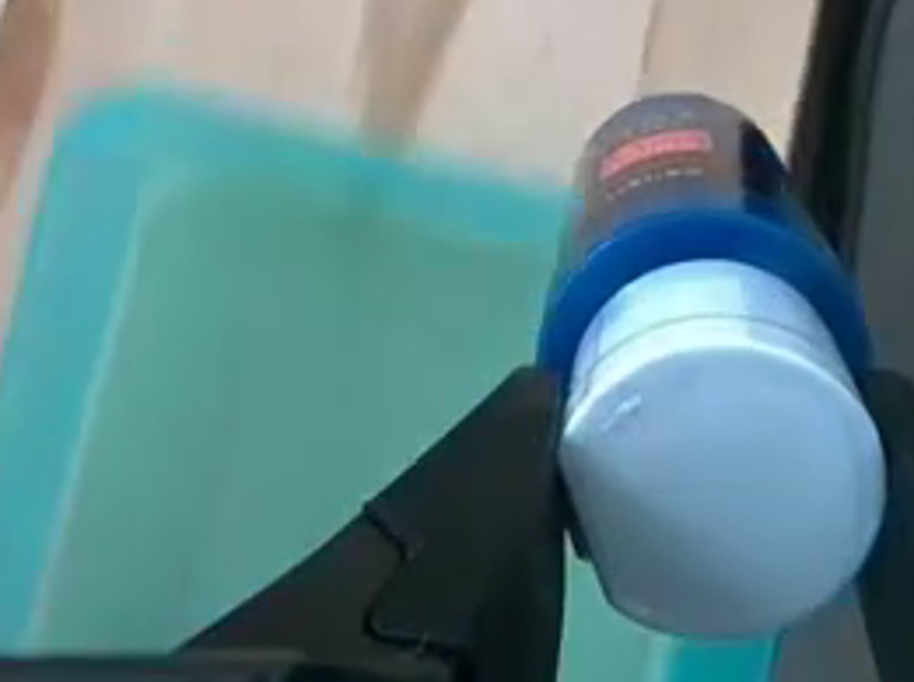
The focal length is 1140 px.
Operator: What does the white cap @ (719,442) measure across, in centimeters?
Robot: About 2.4 cm across.
